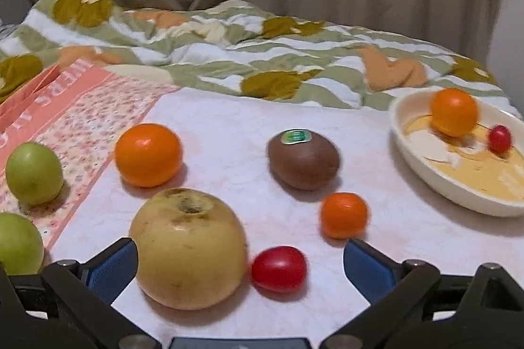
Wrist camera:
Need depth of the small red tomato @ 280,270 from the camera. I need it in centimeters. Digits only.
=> 19.8
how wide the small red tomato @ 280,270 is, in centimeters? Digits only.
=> 3.3
